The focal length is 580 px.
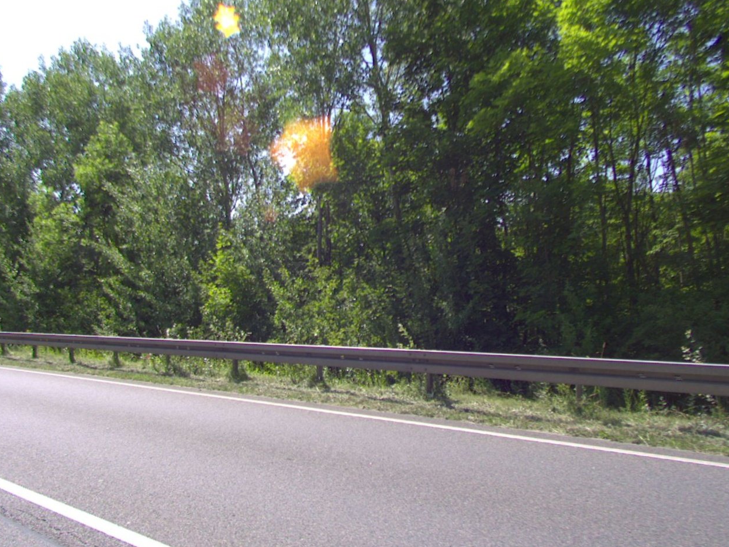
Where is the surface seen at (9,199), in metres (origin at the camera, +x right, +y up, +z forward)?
(-15.38, 3.17, 24.02)

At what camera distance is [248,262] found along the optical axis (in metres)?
15.2

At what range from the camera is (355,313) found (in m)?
13.1

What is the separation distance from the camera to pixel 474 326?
11888mm

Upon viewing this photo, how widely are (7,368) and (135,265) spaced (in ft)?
16.8

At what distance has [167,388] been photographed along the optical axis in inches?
398

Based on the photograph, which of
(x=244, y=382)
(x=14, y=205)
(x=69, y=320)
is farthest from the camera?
(x=14, y=205)

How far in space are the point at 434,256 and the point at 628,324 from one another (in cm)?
346

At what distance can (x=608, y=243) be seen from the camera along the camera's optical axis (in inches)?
499

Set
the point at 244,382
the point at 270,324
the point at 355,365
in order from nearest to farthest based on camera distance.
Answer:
the point at 355,365, the point at 244,382, the point at 270,324

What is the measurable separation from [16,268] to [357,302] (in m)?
16.5

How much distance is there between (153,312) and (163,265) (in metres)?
1.44

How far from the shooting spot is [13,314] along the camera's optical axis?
20.2 metres

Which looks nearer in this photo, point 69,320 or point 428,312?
point 428,312

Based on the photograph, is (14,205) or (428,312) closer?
(428,312)

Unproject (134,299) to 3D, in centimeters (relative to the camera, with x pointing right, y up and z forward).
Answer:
(-770, -84, 1886)

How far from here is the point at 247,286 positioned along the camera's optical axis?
49.5 feet

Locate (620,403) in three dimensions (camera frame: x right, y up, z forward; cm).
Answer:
(429, -214, 1028)

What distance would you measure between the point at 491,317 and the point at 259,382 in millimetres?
4672

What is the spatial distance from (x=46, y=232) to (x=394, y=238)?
15.1 m

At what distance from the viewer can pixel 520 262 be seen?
37.4 feet

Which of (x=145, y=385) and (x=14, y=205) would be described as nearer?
(x=145, y=385)

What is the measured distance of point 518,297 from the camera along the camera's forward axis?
1221 cm
